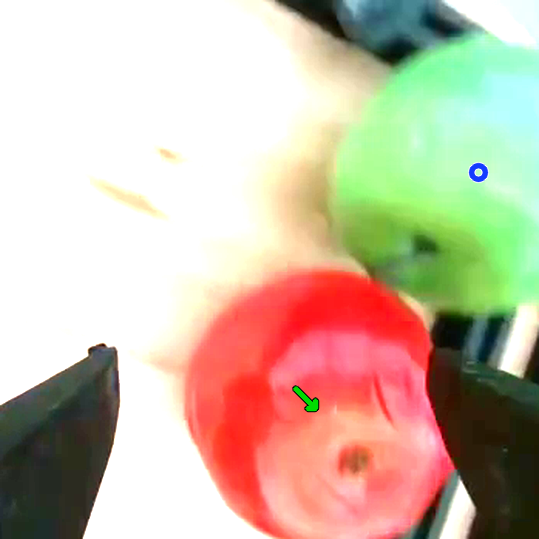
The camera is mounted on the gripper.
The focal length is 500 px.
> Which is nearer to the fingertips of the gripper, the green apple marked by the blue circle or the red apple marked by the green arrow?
red apple
